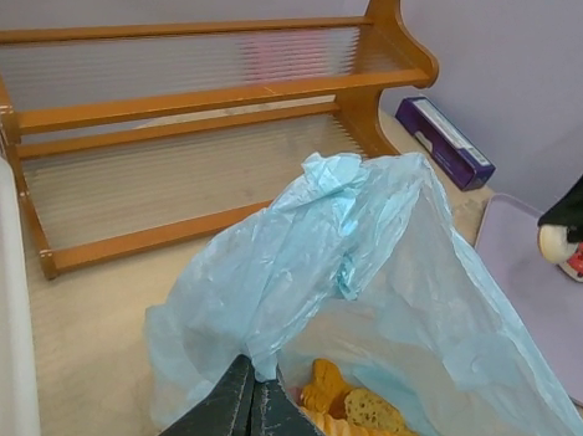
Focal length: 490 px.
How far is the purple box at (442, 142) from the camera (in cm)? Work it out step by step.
Real size ~ 19.8 cm
Edges: (401, 101), (484, 185)
Apparent size = sqrt((484 - 401)**2 + (185 - 101)**2) = 118 px
Depth = focal length * real size / apparent size = 490 * 19.8 / 118 = 82.2 cm
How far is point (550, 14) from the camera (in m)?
0.64
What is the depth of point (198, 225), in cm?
55.2
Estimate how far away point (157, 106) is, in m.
0.45
